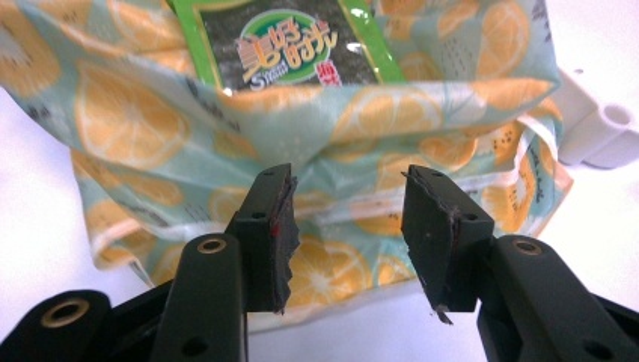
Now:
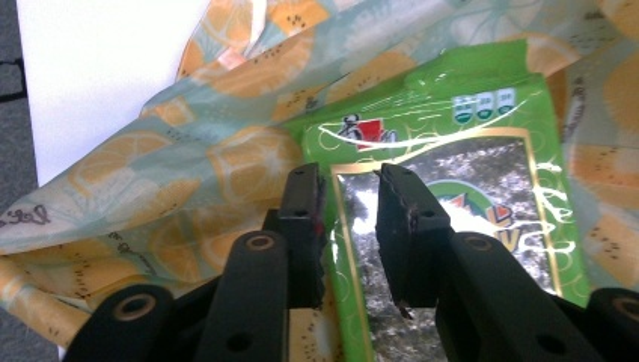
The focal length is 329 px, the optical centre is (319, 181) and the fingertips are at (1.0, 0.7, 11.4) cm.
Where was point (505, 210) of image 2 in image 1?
[324, 23]
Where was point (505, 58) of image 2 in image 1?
out of view
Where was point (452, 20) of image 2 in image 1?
out of view
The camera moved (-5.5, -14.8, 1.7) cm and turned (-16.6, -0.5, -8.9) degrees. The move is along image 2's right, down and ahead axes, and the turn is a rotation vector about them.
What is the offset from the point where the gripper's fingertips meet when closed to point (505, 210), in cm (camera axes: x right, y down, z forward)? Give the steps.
Same point in image 1: (324, 23)
Lens distortion: small
Corrected for the turn = (324, 23) rotated by (16.6, 0.5, 8.9) degrees = (366, -114)
Shift in y = -114 − 210 = -324 px
Pixels from centre = -114 − 181 = -295 px
Depth = (focal length × move down − pixels from centre × move ahead) ÷ shift = (329 × (-14.8) − (-295) × 1.7) ÷ (-324) = (-4869.2 − (-501.5)) ÷ (-324) = -4367.7 ÷ (-324) = 13.5 cm
Right of the camera = (x − centre x) × depth ÷ focal length = (505 − 319) × 13.5 ÷ 329 = 7.6 cm
Down from the camera = (y − centre y) × depth ÷ focal length = (210 − 181) × 13.5 ÷ 329 = 1.2 cm
From the fingertips = (right, down, depth) − fingertips = (7.6, 1.2, 13.5) − (1.0, 0.7, 11.4) = (6.6, 0.5, 2.1) cm
Between the fingers? no
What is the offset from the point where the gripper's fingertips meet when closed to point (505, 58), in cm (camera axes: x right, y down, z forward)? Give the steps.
Same point in image 1: out of view, so can't triangulate
Depth by eye ≈ 14.4 cm
Right of the camera = (x − centre x) × depth ÷ focal length = (505 − 319) × 14.4 ÷ 329 = 8.1 cm
Down from the camera = (y − centre y) × depth ÷ focal length = (58 − 181) × 14.4 ÷ 329 = -5.4 cm
From the fingertips = (right, down, depth) − fingertips = (8.1, -5.4, 14.4) − (1.0, 0.7, 11.4) = (7.1, -6.1, 3.0) cm
Between the fingers? no
